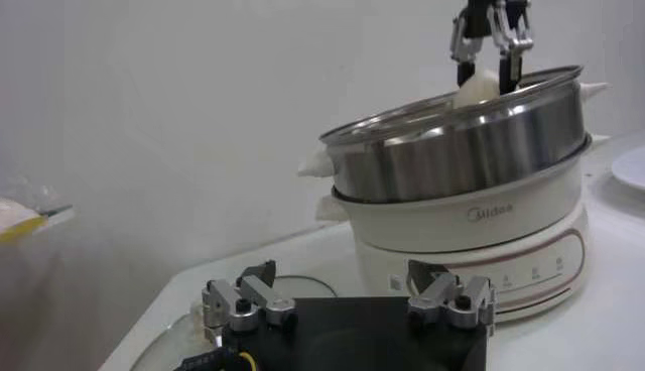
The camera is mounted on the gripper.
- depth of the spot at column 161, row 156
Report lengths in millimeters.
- Approx. 703 millimeters.
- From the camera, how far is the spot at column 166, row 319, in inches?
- Approx. 21.6 inches.
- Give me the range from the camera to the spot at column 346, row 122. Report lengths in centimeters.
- Approx. 70.8 centimeters.
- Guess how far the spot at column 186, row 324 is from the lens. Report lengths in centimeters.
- Approx. 50.7 centimeters.
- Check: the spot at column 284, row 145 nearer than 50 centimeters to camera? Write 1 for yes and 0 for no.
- 0
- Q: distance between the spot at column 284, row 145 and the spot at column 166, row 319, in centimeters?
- Approx. 39.2 centimeters.
